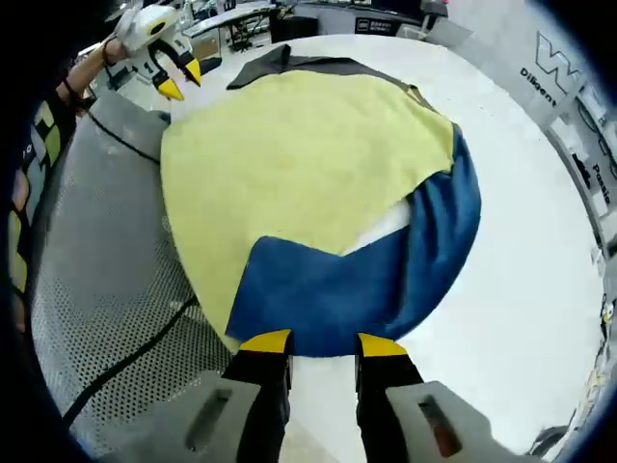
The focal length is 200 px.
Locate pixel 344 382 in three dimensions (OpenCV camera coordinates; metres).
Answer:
(0.019, 0.115, 0.137)

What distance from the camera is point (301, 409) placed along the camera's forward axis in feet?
0.42

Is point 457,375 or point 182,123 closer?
point 457,375

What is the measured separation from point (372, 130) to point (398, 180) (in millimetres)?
83

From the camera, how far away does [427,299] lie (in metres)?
0.14

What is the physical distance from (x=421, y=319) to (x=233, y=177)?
8.70 inches

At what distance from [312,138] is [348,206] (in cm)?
9.8

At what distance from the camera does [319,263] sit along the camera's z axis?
0.502 ft

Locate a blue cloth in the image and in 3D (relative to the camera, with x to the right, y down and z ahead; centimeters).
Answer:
(386, 280), at (5.3, 3.1, 15.8)

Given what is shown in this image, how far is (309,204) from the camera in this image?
0.595 ft

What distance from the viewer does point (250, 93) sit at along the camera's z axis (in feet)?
0.82

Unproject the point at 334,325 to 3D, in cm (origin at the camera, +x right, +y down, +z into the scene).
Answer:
(0.9, 6.1, 14.0)

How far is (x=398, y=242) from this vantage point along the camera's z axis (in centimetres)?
17.1

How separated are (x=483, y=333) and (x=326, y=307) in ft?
0.58

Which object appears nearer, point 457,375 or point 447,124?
point 457,375

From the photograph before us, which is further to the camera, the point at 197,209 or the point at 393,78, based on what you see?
the point at 393,78

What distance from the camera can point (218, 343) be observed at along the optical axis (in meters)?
0.14

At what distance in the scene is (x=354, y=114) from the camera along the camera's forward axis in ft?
0.74
